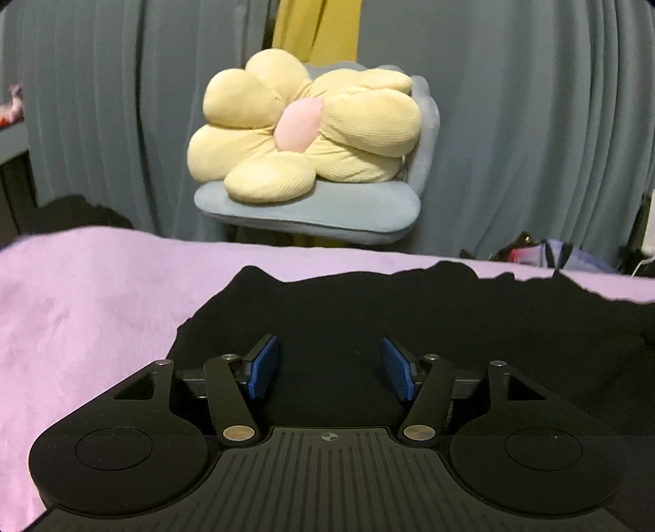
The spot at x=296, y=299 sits 18.0 centimeters from the camera.
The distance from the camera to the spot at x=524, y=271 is 23.6 centimeters.
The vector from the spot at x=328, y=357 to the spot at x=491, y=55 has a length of 92.6 centimeters.
